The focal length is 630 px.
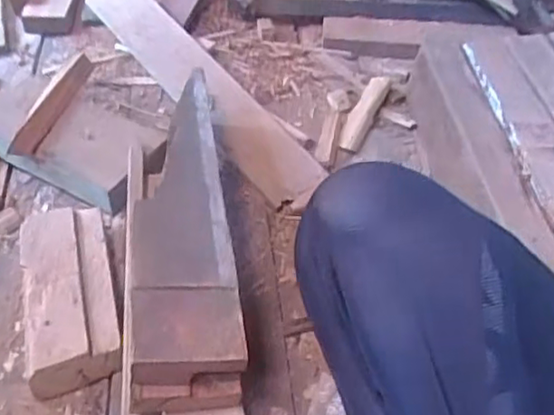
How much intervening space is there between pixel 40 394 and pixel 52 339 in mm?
65

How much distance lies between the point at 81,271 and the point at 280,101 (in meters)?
0.49

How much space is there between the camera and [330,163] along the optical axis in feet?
3.29

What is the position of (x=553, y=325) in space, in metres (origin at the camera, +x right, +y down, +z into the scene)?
(0.186, 0.080, 0.423)

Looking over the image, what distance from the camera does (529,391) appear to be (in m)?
0.40

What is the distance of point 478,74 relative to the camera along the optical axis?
1004 mm

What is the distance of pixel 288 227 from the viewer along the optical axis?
91.6 cm

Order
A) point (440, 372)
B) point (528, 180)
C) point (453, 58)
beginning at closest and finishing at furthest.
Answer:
point (440, 372) → point (528, 180) → point (453, 58)

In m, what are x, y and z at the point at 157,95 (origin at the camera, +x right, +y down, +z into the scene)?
(-0.211, -0.198, 1.121)

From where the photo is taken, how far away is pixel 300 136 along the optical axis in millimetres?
1043

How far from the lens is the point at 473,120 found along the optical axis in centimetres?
93.8

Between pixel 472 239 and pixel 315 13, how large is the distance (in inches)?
34.97

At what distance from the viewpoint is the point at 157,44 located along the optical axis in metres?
1.16

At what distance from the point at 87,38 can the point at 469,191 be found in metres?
0.79

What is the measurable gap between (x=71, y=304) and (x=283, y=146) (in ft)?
1.38

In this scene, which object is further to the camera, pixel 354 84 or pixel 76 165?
pixel 354 84

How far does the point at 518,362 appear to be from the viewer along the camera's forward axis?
409mm

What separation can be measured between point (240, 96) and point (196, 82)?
0.14 metres

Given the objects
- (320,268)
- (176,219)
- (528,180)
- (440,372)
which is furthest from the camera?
(528,180)

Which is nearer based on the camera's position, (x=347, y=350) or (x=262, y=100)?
(x=347, y=350)

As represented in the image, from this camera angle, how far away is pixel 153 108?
1.10 metres

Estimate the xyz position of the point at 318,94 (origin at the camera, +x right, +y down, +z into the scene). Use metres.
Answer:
(0.073, -0.200, 1.121)

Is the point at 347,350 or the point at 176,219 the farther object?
the point at 176,219
